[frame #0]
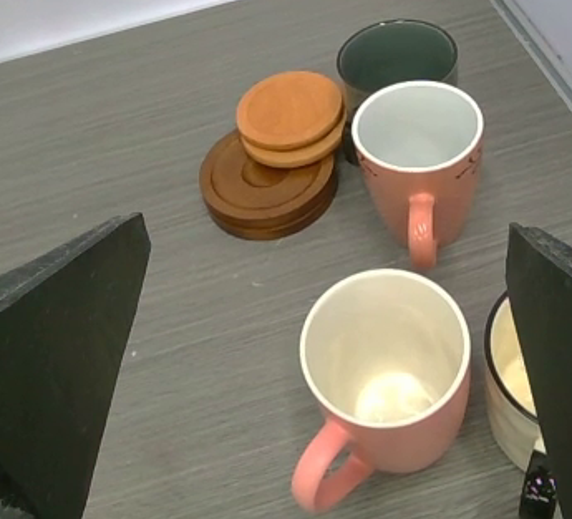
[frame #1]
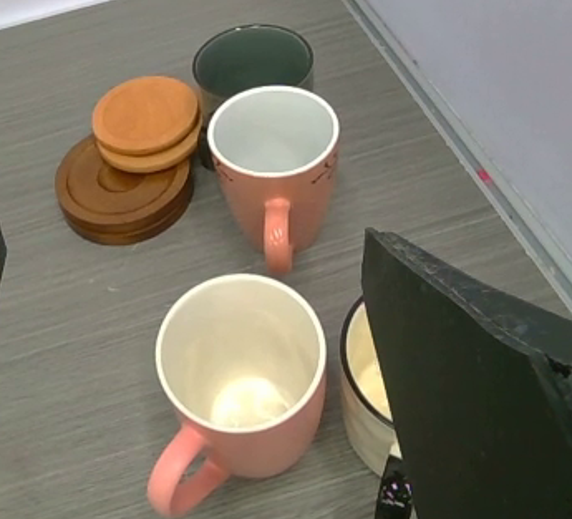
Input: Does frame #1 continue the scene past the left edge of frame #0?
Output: No.
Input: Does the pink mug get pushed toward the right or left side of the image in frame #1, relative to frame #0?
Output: Left.
